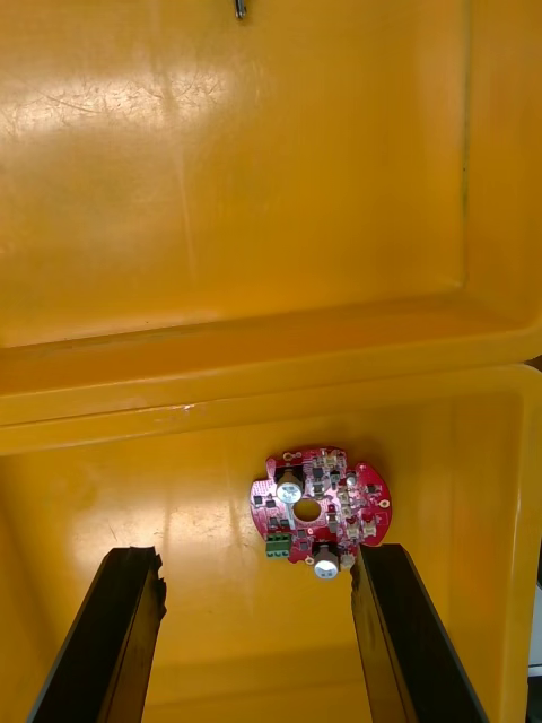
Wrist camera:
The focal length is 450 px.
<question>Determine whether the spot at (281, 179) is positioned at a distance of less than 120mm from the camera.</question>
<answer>No</answer>
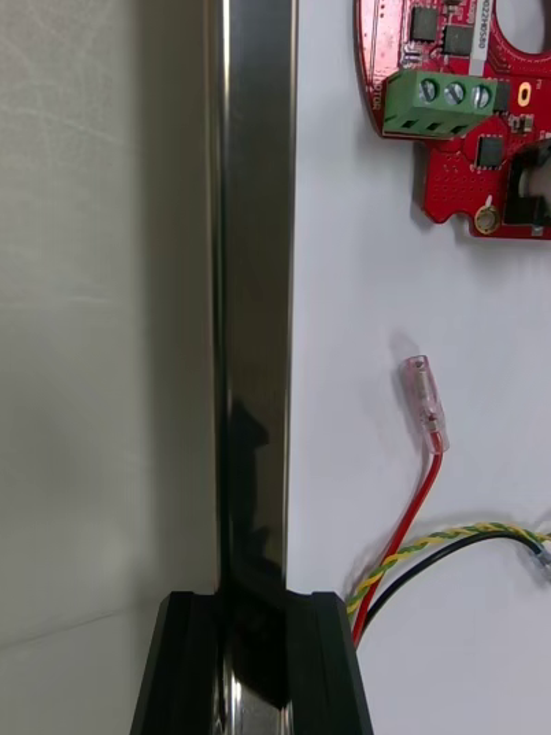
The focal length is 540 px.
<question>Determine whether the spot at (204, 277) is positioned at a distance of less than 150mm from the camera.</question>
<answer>Yes</answer>
